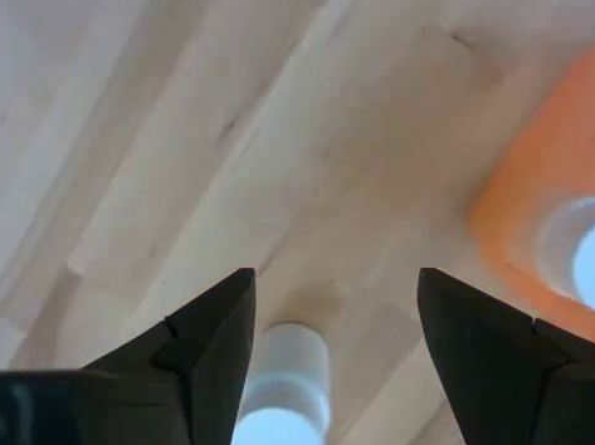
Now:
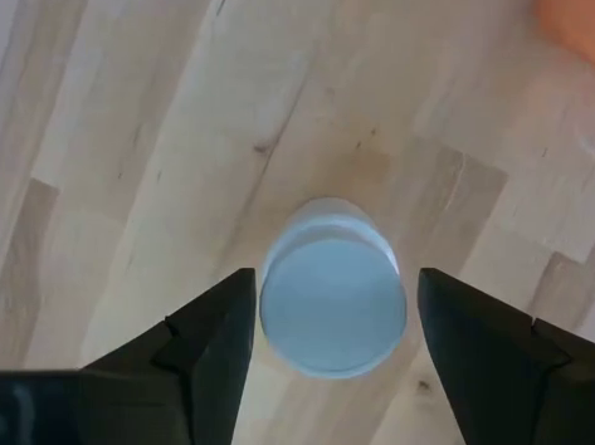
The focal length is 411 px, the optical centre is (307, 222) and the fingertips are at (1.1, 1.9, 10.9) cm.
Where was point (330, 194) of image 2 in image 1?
[297, 320]
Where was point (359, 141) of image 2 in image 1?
[322, 284]
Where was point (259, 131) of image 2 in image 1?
[253, 256]
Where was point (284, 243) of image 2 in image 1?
[259, 383]
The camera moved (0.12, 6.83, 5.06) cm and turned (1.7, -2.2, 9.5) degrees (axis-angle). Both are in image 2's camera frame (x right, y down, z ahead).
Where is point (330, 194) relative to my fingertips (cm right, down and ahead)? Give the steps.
Match in image 1: (297, 320)
Lens distortion: small
With the camera's turn undone = (297, 320) rotated by (-1.7, 2.2, -9.5) degrees = (330, 332)
Disparity in y = 332 − 194 = 138 px
Pixels from centre = 332 − 222 = 110 px
Depth = (focal length × move down − pixels from centre × move ahead) ÷ disparity = (411 × 6.83 − 110 × 5.06) ÷ 138 = (2807.13 − 556.6) ÷ 138 = 2250.53 ÷ 138 = 16.3 cm
Right of the camera = (x − centre x) × depth ÷ focal length = (330 − 307) × 16.3 ÷ 411 = 0.9 cm
Down from the camera = (y − centre y) × depth ÷ focal length = (194 − 222) × 16.3 ÷ 411 = -1.1 cm
Offset = (right, down, depth) − fingertips = (0.9, -1.1, 16.3) − (1.1, 1.9, 10.9) = (-0.2, -3.0, 5.4) cm
Would the fingertips close on that exact spot? no
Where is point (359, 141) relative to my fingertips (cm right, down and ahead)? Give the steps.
Match in image 1: (322, 284)
Lens distortion: small
With the camera's turn undone = (322, 284) rotated by (-1.7, 2.2, -9.5) degrees = (349, 292)
Disparity in y = 292 − 141 = 151 px
Pixels from centre = 292 − 222 = 70 px
Depth = (focal length × move down − pixels from centre × move ahead) ÷ disparity = (411 × 6.83 − 70 × 5.06) ÷ 151 = (2807.13 − 354.2) ÷ 151 = 2452.93 ÷ 151 = 16.2 cm
Right of the camera = (x − centre x) × depth ÷ focal length = (359 − 307) × 16.2 ÷ 411 = 2.0 cm
Down from the camera = (y − centre y) × depth ÷ focal length = (141 − 222) × 16.2 ÷ 411 = -3.2 cm
Offset = (right, down, depth) − fingertips = (2.0, -3.2, 16.2) − (1.1, 1.9, 10.9) = (0.9, -5.1, 5.3) cm
Would the fingertips close on that exact spot? no
